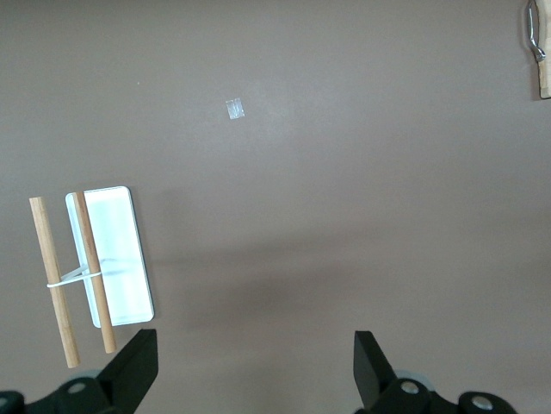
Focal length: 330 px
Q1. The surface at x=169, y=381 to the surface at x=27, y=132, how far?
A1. About 49.6 cm

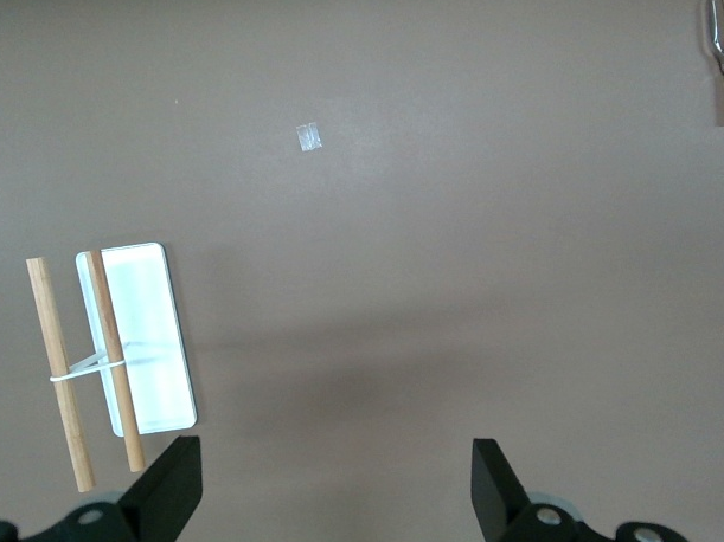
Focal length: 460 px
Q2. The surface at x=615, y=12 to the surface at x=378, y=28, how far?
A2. About 28.3 cm

